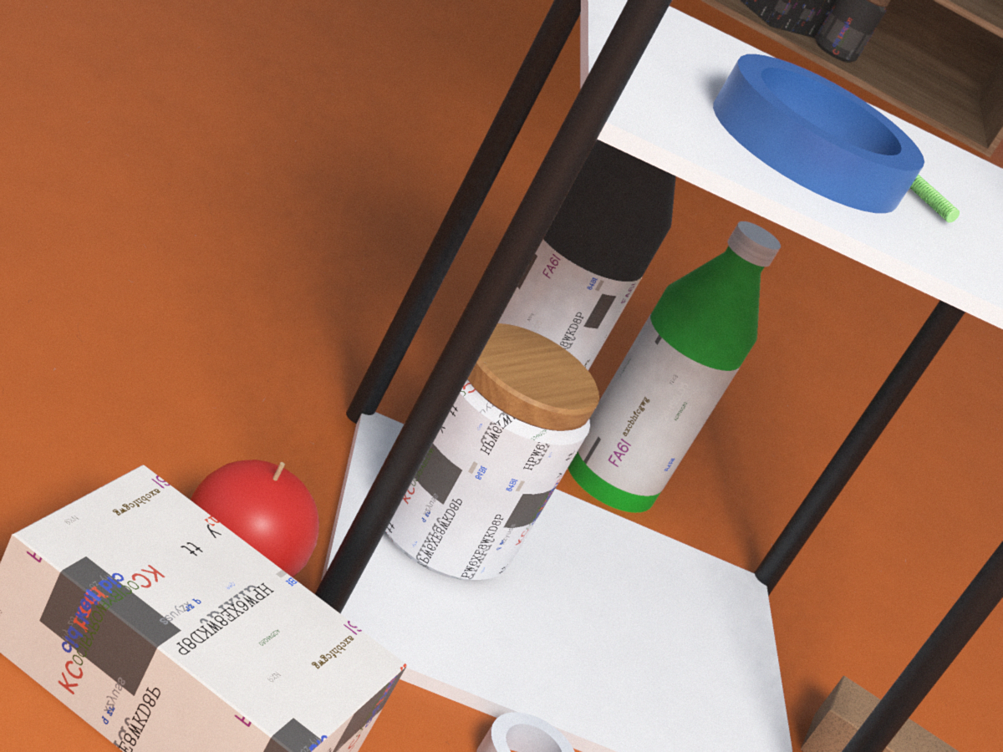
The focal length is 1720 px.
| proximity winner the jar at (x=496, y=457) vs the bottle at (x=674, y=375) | The jar |
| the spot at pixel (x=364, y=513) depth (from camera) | 0.829 metres |
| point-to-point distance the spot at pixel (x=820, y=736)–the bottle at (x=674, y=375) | 0.237 metres |
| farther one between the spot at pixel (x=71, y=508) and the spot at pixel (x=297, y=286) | The spot at pixel (x=297, y=286) |
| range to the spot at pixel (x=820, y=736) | 0.986 metres |
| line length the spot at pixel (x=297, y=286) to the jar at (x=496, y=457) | 0.313 metres |
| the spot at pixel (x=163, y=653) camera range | 0.732 metres |
